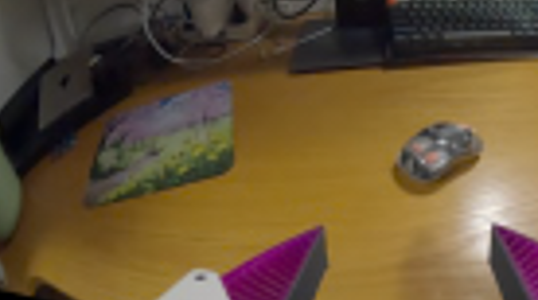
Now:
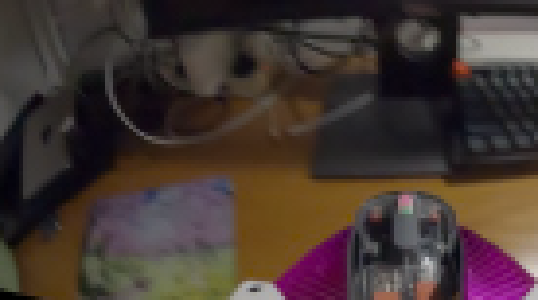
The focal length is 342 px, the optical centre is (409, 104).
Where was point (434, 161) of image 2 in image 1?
[373, 57]
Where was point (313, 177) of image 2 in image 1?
[290, 72]
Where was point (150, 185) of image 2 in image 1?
[164, 96]
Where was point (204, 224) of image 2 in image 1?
[210, 107]
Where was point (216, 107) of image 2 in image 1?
[216, 48]
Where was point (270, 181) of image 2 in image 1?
[260, 79]
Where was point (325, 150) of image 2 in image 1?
[299, 57]
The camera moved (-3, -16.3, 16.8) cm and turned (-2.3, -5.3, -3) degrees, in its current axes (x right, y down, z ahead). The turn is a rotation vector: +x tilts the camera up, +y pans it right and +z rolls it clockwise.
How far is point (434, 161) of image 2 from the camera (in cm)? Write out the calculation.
Same point in image 1: (373, 57)
Lens distortion: small
Without the rotation = (373, 57) rotated by (2.3, 5.3, 3) degrees = (407, 42)
Parallax in y = 42 - 161 = -119 px
Pixels from centre = 42 - 104 = -62 px
Depth = (focal length · move down - pixels from centre · move ahead) / parallax = (342 · (-16.3) - (-62) · 16.8) / (-119) = (-5574.6 - (-1041.6)) / (-119) = -4533 / (-119) = 38.1 cm
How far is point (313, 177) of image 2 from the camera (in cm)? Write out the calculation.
Same point in image 1: (290, 72)
Lens distortion: too large to triangulate
Estimated depth ≈ 37.1 cm
